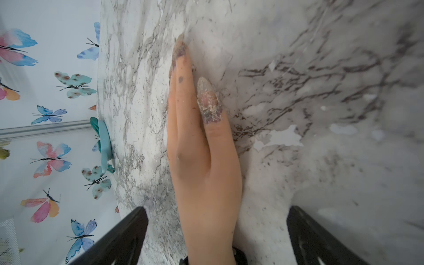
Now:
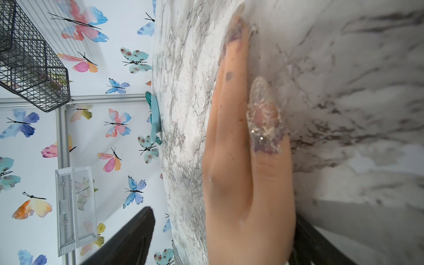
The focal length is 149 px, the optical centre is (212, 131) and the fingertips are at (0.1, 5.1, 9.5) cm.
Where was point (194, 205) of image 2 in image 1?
[160, 224]
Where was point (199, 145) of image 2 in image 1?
[160, 161]
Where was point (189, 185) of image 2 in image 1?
[153, 205]
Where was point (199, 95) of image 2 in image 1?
[155, 116]
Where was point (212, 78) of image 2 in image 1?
[165, 101]
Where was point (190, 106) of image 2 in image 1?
[148, 127]
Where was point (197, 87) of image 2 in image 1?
[152, 109]
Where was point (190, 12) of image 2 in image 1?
[140, 47]
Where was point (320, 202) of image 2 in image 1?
[246, 175]
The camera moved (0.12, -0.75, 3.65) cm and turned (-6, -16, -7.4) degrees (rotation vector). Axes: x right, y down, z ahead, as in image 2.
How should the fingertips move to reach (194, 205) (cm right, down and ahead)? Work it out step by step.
Match in image 1: (160, 224)
Lens distortion: small, but non-square pixels can throw off triangulation
Estimated depth ≈ 29.8 cm
Right of the camera ≈ -3.7 cm
Down from the camera ≈ 13.9 cm
From the fingertips = (right, down, depth) - fingertips = (-3.7, 13.9, 29.8) - (0.1, 5.1, 9.5) = (-3.8, 8.8, 20.3) cm
Between the fingers? no
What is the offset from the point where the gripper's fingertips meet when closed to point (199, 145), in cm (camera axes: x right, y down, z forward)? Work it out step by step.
Match in image 1: (160, 161)
Lens distortion: small
Corrected for the turn = (160, 161) rotated by (6, 16, 7.4) degrees = (202, 140)
Parallax in y = 140 - 145 = -5 px, too small to triangulate
Estimated depth ≈ 22.4 cm
Right of the camera ≈ -2.0 cm
Down from the camera ≈ 1.9 cm
From the fingertips = (right, down, depth) - fingertips = (-2.0, 1.9, 22.4) - (0.1, 5.1, 9.5) = (-2.1, -3.2, 12.9) cm
Between the fingers? no
